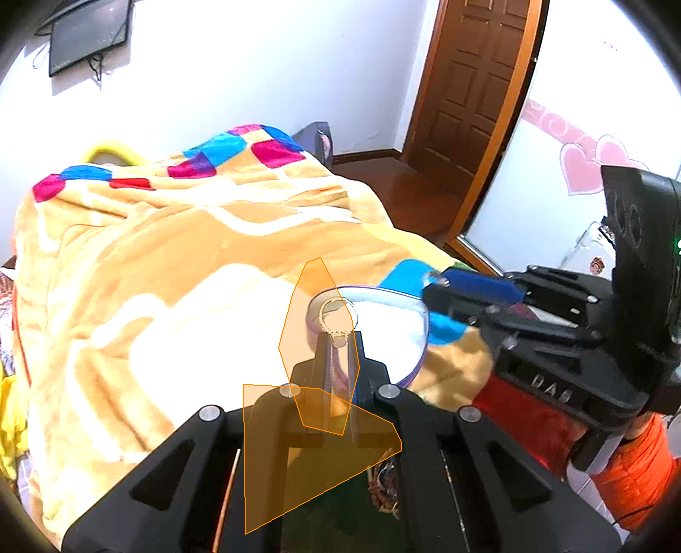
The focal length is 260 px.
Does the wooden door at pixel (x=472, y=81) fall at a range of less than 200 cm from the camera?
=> Yes.
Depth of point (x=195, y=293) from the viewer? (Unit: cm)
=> 21.7 cm.
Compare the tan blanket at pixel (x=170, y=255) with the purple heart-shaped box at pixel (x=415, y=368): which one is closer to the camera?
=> The purple heart-shaped box.
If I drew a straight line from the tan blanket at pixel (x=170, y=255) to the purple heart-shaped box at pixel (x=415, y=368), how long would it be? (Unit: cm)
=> 24.5 cm.
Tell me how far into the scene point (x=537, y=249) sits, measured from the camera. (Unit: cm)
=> 89.5 cm.
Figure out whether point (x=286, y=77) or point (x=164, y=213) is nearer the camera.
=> Point (x=164, y=213).
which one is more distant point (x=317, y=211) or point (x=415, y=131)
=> Point (x=415, y=131).
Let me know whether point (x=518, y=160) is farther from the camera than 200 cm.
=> No.
